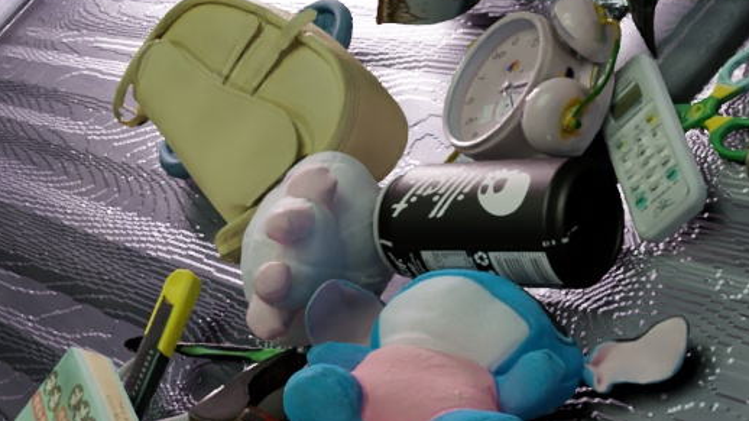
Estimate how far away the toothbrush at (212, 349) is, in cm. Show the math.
Opposite edges: (123, 343), (272, 356)
Actual size across the view ≈ 11.2 cm
Apparent size = √((272 − 123)² + (356 − 343)²) = 150 px
Focal length ≈ 1330 px
Depth = focal length × actual size / apparent size = 1330 × 11.2 / 150 = 99.3 cm
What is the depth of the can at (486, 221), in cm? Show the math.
Opposite edges: (377, 221), (624, 221)
Actual size across the view ≈ 15.5 cm
Apparent size = 624 − 377 = 247 px
Depth = focal length × actual size / apparent size = 1330 × 15.5 / 247 = 83.5 cm
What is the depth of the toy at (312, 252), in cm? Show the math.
Opposite edges: (310, 155), (310, 344)
Actual size across the view ≈ 12.5 cm
Apparent size = 344 − 155 = 189 px
Depth = focal length × actual size / apparent size = 1330 × 12.5 / 189 = 88.0 cm
